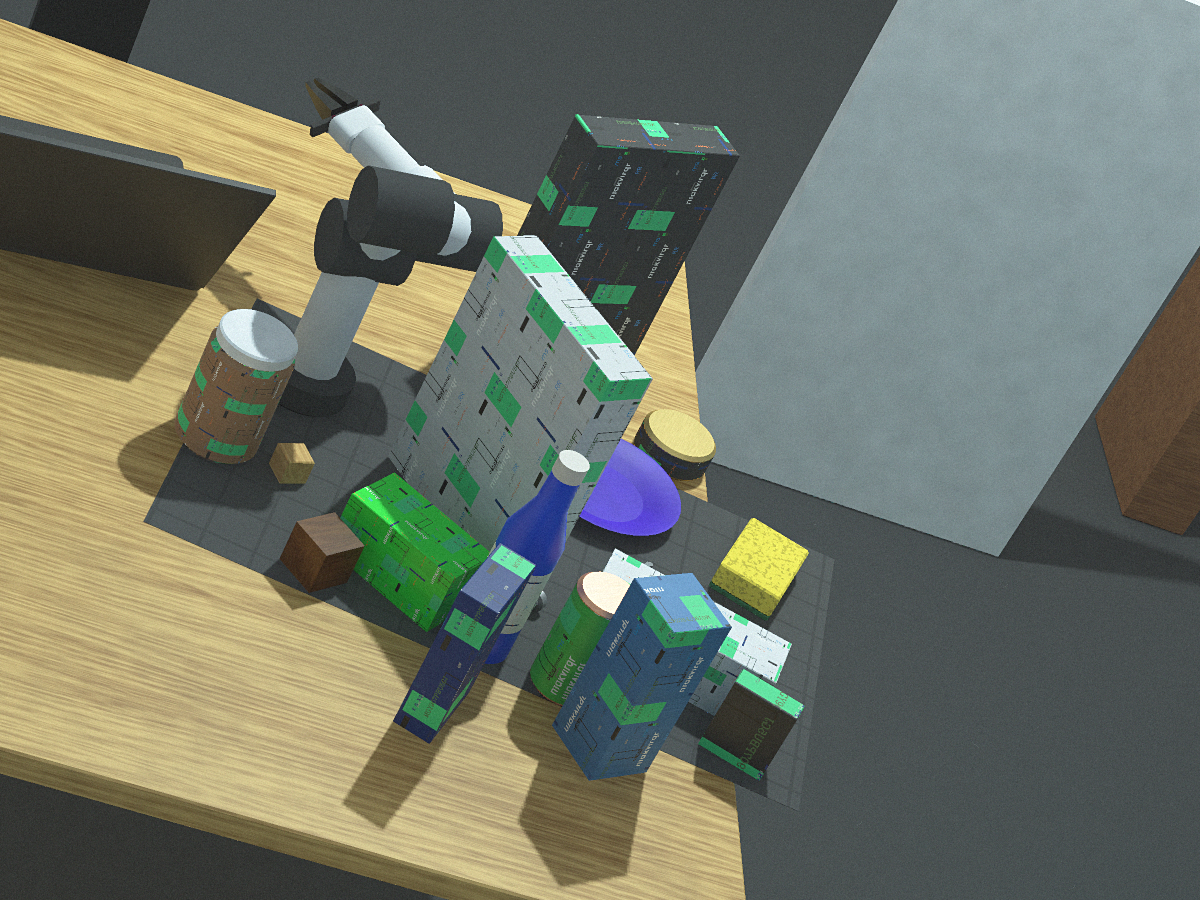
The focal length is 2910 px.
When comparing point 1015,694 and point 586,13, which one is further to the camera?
point 586,13

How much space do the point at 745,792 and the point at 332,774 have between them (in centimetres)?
142.9

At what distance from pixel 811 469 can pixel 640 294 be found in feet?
4.462

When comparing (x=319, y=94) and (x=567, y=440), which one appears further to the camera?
(x=319, y=94)

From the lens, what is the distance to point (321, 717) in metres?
2.584

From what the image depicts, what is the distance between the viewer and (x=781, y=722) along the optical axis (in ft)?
8.955

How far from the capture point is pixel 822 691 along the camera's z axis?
162.66 inches

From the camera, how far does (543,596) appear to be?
2.817 m

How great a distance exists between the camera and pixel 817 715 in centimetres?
408.3

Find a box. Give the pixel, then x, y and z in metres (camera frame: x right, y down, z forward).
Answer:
[628,210], at (0.030, -0.252, 3.063)

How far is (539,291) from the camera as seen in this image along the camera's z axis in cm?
273.0

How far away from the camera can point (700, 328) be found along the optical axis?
477.0 centimetres

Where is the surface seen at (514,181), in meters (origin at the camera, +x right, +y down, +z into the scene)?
(-0.144, -0.452, 4.892)

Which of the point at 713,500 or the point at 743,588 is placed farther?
the point at 713,500

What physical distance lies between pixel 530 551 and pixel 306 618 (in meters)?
0.218

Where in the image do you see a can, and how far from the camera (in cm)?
[576,634], 268.5 cm

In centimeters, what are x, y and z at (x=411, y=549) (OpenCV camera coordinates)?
(-17.6, 9.3, 271.5)

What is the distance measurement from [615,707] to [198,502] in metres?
0.449

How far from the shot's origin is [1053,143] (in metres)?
4.146
